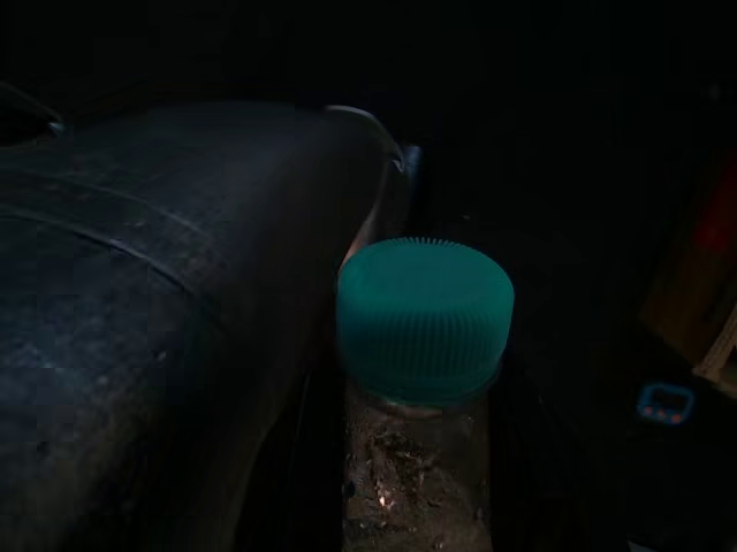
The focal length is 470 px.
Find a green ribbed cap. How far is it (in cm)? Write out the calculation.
Location: (423, 315)
Edges: (337, 316), (508, 328)
Span in the image = sqrt((508 - 337)**2 + (328 - 316)**2) = 171 px
Actual span ~ 2.7 cm
Depth = focal length * actual span / span in the image = 470 * 2.7 / 171 = 7.4 cm
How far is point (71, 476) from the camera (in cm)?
7.8
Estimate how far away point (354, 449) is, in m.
0.079
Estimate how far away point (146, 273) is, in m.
0.083
